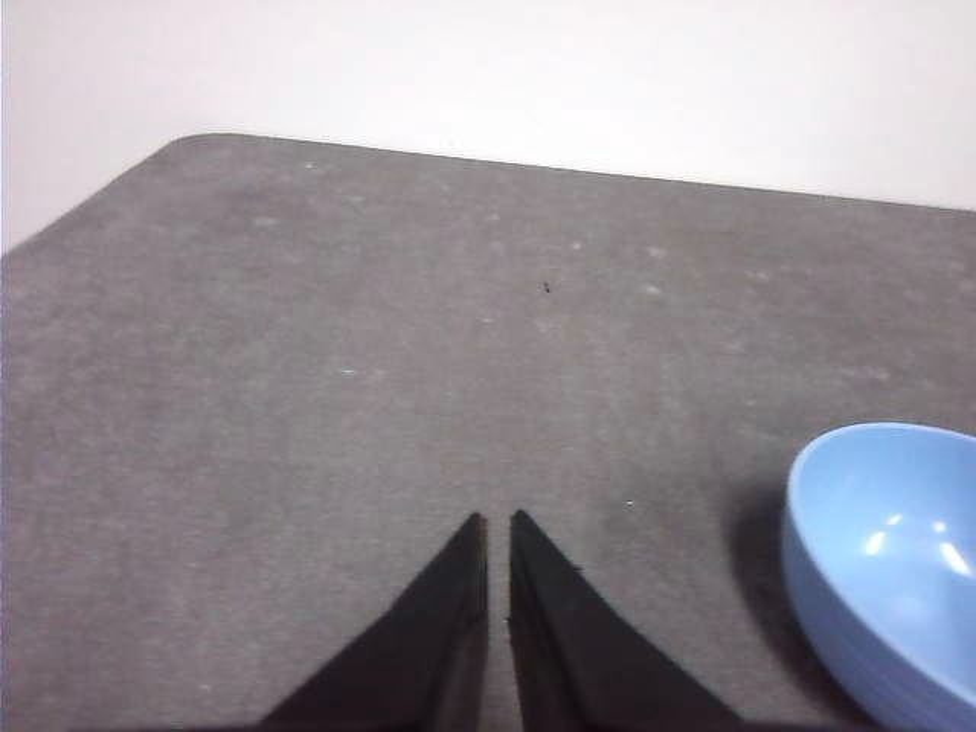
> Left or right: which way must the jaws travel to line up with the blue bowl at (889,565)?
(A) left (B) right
B
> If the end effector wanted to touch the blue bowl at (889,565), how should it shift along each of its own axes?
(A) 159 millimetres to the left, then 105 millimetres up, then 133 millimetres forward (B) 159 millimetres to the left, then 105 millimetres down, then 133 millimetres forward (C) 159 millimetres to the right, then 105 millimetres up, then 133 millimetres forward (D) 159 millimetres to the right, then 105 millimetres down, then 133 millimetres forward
D
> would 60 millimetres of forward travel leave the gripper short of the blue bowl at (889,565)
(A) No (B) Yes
B
